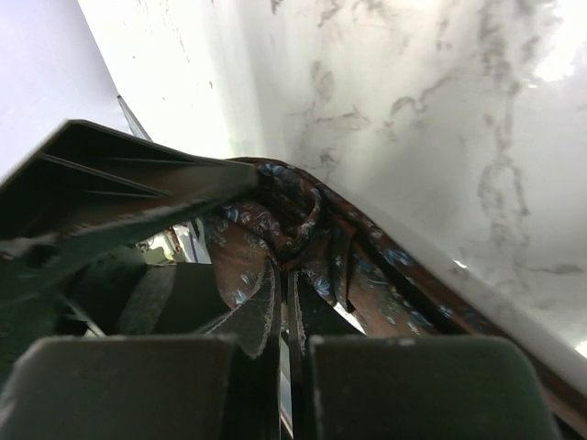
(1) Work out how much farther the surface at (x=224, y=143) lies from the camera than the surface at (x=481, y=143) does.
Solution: 165mm
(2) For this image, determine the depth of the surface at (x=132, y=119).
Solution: 689mm
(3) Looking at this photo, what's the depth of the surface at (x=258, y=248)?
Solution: 140mm
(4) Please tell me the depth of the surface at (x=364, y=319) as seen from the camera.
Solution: 145mm
